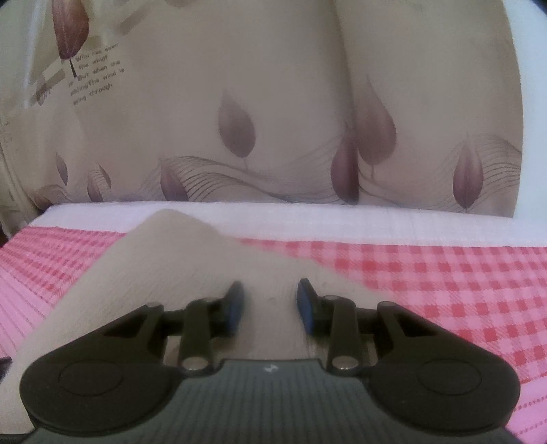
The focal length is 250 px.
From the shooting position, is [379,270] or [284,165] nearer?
[379,270]

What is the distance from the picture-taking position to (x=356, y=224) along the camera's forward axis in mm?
279

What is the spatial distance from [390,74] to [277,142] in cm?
16.4

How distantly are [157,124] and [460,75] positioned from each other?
15.85 inches

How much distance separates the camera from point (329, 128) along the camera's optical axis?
0.280 m

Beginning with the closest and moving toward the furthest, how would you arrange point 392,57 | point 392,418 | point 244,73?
1. point 392,418
2. point 392,57
3. point 244,73

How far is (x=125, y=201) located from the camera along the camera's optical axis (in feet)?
1.405

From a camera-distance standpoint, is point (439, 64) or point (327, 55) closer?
point (439, 64)

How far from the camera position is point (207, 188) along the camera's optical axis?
1.240 feet

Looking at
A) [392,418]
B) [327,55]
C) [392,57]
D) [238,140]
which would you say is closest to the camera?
[392,418]

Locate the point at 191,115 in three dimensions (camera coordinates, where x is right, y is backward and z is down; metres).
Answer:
(-0.114, -0.314, -0.157)

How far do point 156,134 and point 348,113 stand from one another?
276 mm

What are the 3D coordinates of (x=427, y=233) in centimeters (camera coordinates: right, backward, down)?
(16.9, -24.8, 0.3)

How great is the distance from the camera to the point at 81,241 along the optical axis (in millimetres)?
334

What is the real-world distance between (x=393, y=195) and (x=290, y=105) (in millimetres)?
163

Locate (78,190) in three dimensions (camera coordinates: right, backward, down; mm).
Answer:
(-472, -477, -96)

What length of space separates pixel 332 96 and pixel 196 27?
19.6cm

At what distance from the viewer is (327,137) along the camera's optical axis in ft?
0.941

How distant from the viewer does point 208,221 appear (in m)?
0.326

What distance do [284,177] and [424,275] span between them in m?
0.212

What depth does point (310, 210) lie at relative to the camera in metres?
0.313

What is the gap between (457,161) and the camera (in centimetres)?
24.2

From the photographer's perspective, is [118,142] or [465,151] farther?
[118,142]
